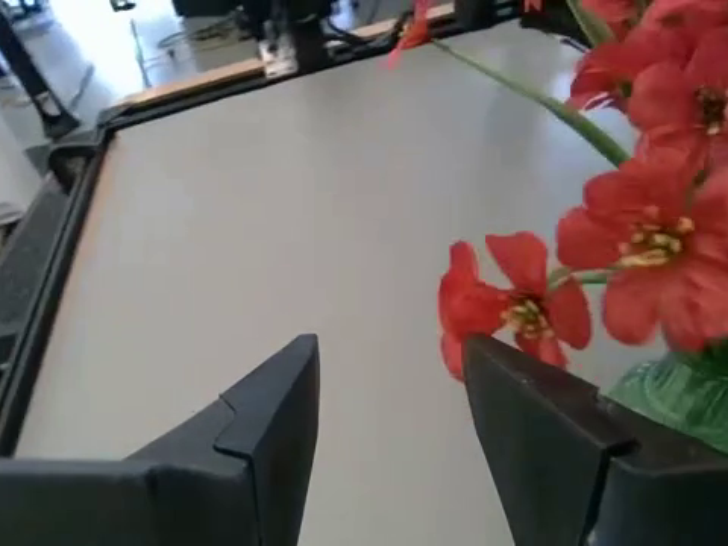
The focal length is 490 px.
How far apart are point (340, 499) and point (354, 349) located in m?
0.122

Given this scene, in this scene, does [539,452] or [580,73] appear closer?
[539,452]

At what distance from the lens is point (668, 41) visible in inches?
5.38

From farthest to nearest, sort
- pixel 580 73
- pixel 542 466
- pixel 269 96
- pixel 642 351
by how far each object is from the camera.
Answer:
pixel 269 96, pixel 642 351, pixel 580 73, pixel 542 466

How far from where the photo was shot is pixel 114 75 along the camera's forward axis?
11.704 ft

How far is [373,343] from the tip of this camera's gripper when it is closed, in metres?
0.303

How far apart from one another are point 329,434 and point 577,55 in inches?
25.42

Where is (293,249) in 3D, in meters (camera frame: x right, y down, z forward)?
(-0.075, -0.025, 0.514)

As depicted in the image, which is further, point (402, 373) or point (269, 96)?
point (269, 96)

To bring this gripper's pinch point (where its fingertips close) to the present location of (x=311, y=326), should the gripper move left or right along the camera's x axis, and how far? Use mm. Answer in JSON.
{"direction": "left", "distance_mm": 52}

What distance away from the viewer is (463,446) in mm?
335

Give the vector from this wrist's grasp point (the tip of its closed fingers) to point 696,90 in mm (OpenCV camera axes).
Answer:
(80, -67, 19)

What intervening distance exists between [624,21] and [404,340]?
0.283 meters

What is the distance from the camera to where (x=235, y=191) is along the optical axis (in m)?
0.609

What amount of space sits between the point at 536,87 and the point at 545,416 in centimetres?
68.4

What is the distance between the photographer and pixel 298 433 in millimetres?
86

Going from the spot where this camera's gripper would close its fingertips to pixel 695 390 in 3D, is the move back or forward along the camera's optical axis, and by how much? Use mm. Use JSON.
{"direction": "forward", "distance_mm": 122}

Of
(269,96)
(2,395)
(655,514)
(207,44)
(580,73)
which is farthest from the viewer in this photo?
(207,44)

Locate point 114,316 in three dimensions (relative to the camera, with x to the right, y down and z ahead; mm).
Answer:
(-254, 44, 487)

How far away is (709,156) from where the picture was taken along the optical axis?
0.400ft

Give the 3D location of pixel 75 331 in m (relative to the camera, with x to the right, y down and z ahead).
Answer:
(-0.292, 0.059, 0.480)

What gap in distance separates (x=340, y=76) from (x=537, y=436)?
801mm

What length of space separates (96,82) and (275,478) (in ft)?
13.768

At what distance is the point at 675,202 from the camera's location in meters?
0.099

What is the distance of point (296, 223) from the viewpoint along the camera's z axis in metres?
0.543

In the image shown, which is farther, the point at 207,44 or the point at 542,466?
the point at 207,44

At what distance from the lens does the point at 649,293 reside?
99 mm
